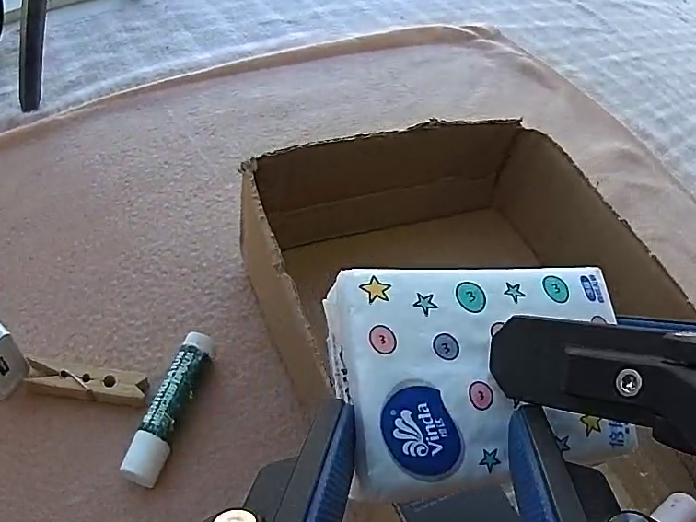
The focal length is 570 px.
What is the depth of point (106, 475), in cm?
19.2
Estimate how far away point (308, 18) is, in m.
0.47
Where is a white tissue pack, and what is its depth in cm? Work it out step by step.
Location: (406, 335)
Endpoints: (470, 269), (471, 486)
Size in pixels = sqrt((471 - 470)^2 + (486 - 269)^2) = 217 px
Real size: about 5.0 cm
Depth = focal length * real size / size in pixels = 570 * 5.0 / 217 = 13.1 cm
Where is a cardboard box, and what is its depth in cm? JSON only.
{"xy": [441, 193], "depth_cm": 32.1}
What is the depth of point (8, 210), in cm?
25.3
